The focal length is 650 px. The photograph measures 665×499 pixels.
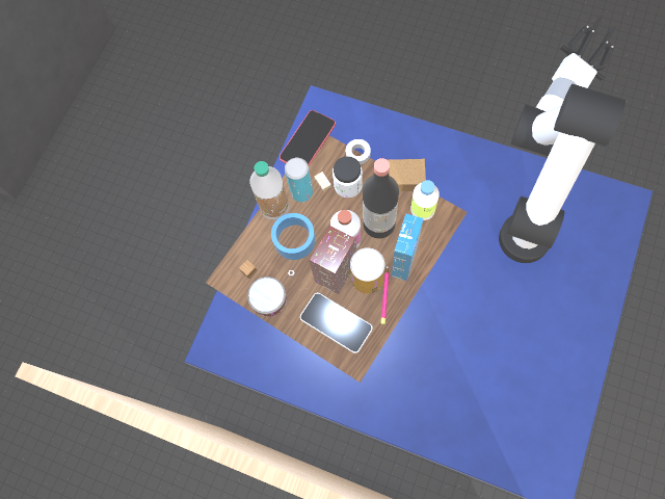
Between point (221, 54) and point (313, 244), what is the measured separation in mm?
1258

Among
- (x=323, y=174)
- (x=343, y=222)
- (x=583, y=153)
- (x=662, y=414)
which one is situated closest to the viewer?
(x=583, y=153)

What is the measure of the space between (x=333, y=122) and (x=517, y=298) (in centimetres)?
61.2

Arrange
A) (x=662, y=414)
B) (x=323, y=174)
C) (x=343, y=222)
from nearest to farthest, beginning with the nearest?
(x=343, y=222)
(x=323, y=174)
(x=662, y=414)

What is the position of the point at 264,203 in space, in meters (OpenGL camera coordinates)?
(-0.152, 0.103, -1.451)

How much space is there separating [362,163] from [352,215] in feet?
0.703

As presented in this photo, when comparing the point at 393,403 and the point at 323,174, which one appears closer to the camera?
the point at 393,403

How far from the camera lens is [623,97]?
2.308m

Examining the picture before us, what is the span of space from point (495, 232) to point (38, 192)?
1.632 m

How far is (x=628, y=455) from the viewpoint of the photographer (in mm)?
1918

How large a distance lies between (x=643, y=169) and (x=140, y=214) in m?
1.728

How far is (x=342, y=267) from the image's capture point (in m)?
1.360

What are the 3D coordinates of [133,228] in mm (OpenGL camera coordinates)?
(-684, 73, -2240)

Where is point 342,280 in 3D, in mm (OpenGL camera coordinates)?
(22, -67, -1429)

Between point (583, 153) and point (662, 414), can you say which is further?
point (662, 414)

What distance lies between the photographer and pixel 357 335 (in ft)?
4.695

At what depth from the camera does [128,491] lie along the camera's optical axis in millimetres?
1958

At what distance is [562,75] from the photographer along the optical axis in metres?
1.354

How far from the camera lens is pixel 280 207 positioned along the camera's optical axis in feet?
4.883

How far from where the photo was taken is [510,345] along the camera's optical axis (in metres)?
1.415

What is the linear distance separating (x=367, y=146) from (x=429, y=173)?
6.43 inches

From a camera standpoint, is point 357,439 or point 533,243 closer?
point 533,243

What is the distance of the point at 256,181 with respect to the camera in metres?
1.390
